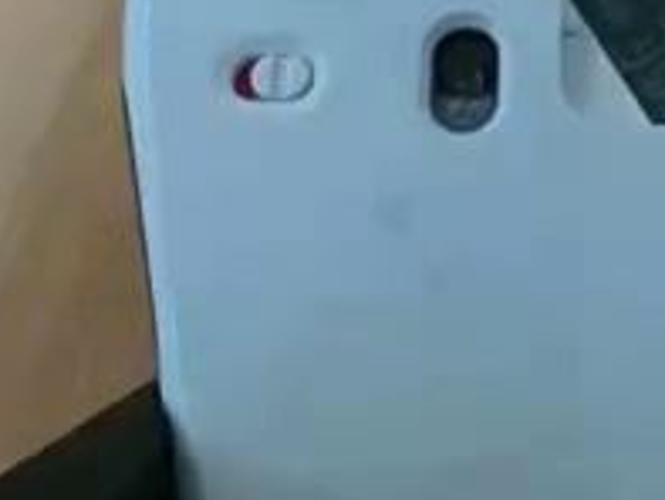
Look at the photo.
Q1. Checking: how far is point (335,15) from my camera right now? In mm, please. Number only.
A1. 86

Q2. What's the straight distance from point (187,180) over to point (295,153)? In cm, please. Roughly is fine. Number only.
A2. 1

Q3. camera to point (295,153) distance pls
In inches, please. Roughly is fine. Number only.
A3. 3

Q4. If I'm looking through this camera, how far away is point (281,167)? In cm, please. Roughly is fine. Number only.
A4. 9

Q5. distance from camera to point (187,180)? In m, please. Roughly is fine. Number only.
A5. 0.09

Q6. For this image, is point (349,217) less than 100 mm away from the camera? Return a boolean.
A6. true

